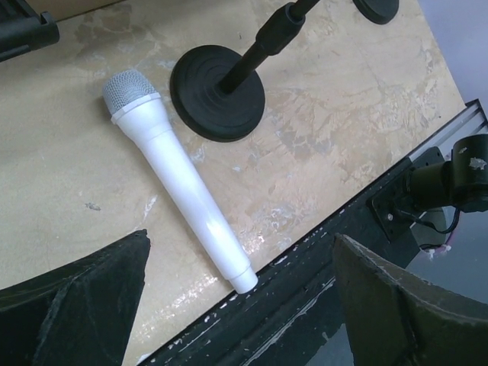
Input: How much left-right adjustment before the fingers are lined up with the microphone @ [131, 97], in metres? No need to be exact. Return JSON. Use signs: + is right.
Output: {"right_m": -0.10}
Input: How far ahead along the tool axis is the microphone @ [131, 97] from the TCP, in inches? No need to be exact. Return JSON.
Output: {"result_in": 6}
